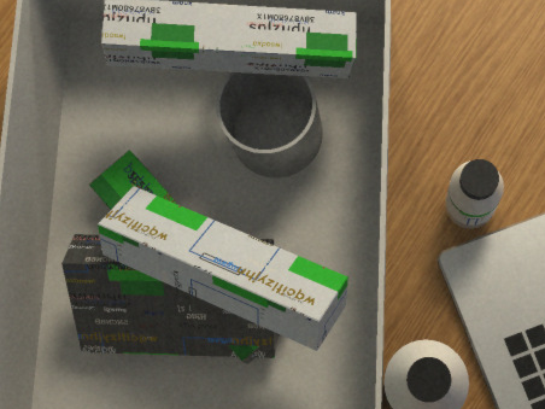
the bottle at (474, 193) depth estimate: 0.773 m
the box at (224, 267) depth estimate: 0.738 m
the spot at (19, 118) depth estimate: 0.827 m
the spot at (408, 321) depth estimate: 0.854 m
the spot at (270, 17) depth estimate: 0.782 m
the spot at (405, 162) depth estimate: 0.884 m
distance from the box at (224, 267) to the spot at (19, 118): 0.222 m
